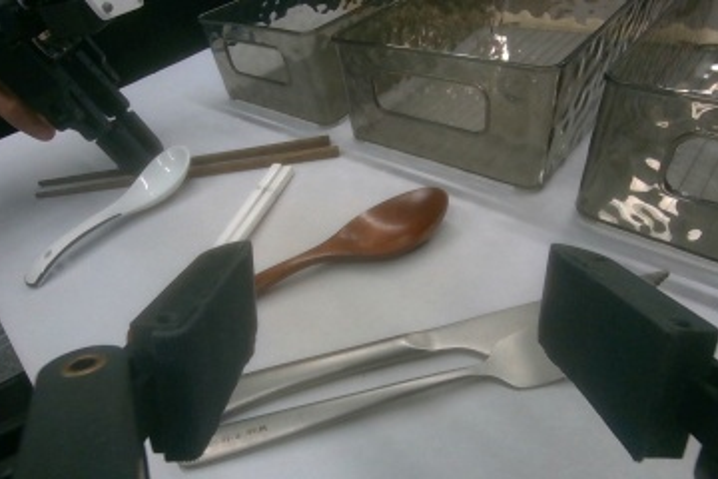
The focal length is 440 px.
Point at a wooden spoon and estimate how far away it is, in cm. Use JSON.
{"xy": [391, 228], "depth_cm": 23.3}
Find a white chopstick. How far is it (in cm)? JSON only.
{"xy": [260, 200], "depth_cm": 29.3}
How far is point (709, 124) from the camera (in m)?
0.166
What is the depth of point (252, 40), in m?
0.350
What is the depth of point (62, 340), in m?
0.233
